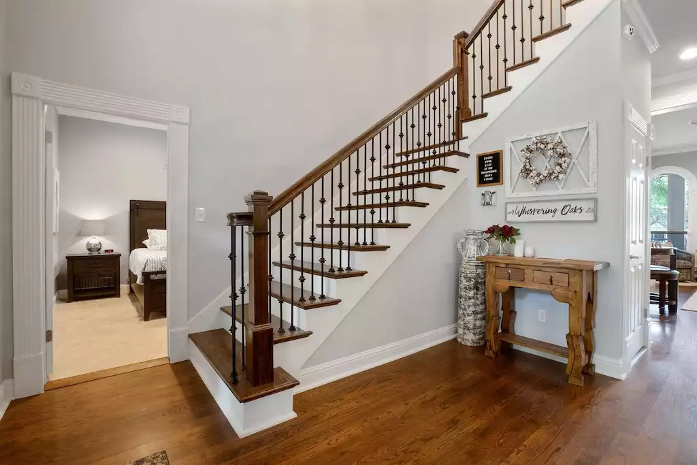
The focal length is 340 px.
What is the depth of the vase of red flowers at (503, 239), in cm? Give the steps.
Endpoints: (483, 233), (520, 233)
Real span ~ 33.4 cm
Apparent span = 520 - 483 = 37 px
Distance = focal length * real span / apparent span = 340 * 33.4 / 37 = 306.9 cm
